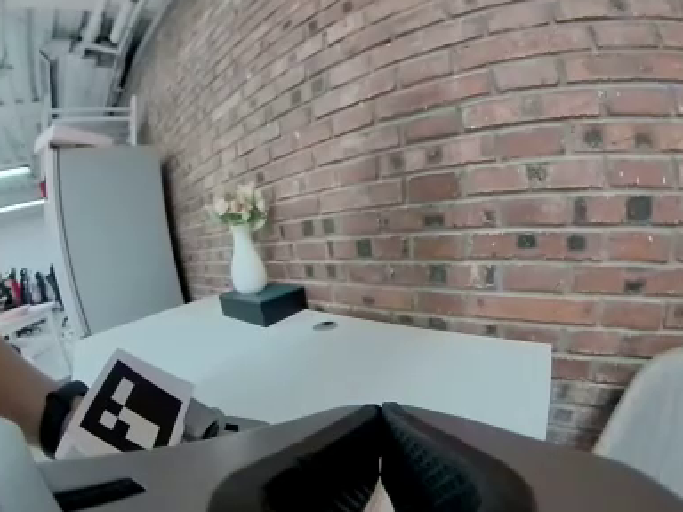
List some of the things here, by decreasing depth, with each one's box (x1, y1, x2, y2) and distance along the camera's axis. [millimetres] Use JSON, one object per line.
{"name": "white vase", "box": [229, 224, 267, 295], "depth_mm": 754}
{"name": "black box", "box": [219, 283, 308, 327], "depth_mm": 703}
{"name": "flower bouquet", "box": [208, 185, 269, 295], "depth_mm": 694}

